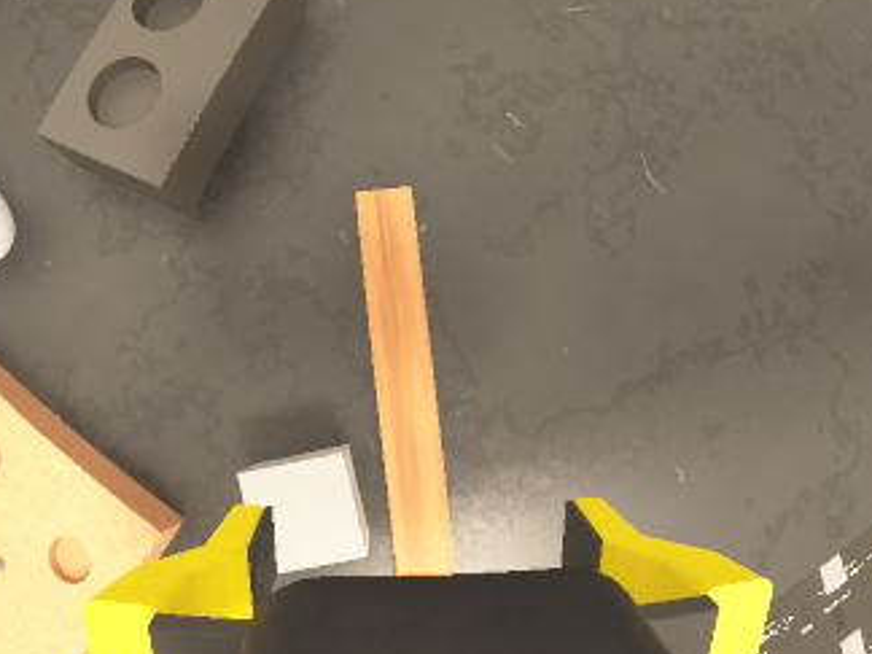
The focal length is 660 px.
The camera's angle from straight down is 8 degrees.
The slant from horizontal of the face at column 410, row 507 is 0 degrees.
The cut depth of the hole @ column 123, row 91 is 1 cm.
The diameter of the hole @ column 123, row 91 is 4 cm.
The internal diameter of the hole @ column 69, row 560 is 2 cm.
